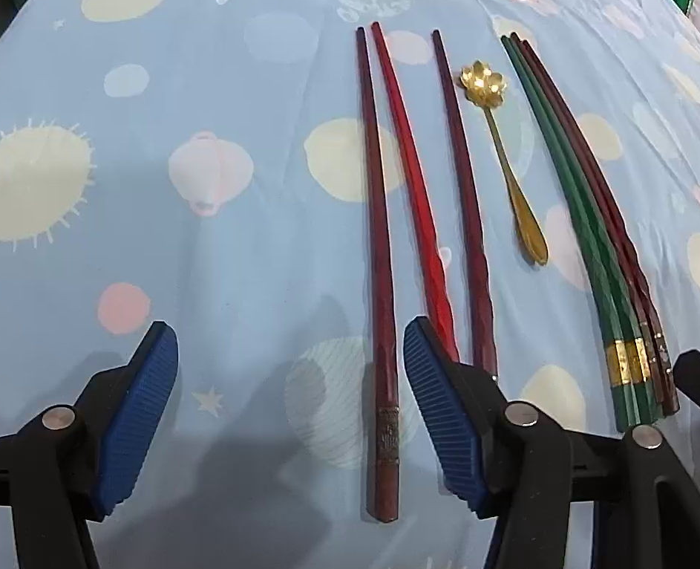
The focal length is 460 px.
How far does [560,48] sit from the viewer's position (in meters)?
0.26

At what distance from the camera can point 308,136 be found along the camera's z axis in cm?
19.1

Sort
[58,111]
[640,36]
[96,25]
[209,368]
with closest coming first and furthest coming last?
[209,368] → [58,111] → [96,25] → [640,36]

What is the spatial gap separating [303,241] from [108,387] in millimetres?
100

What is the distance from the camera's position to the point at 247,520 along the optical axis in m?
0.13

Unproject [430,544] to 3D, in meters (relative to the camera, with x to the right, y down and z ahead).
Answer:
(0.030, 0.090, 0.137)

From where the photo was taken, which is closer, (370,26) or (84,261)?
(84,261)

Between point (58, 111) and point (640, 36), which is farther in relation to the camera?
point (640, 36)

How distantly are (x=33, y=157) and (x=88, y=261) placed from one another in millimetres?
63

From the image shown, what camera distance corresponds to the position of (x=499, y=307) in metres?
0.18

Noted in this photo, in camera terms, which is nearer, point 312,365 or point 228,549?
point 228,549

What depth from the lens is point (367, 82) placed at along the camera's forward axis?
0.687 ft

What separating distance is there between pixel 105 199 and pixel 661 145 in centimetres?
32.6

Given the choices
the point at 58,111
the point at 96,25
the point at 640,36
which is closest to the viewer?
the point at 58,111

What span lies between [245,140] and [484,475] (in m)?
0.16

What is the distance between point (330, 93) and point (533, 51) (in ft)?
0.49

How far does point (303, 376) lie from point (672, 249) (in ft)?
0.69

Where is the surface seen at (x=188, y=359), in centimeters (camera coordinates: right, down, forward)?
(-5.3, 2.7, 14.6)

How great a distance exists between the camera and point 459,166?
0.20 meters

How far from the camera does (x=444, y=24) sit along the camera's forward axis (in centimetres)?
24.6

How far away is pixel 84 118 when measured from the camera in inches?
6.78

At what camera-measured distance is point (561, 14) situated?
0.29 m

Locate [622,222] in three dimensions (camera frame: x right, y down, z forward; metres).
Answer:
(0.142, -0.025, 0.205)
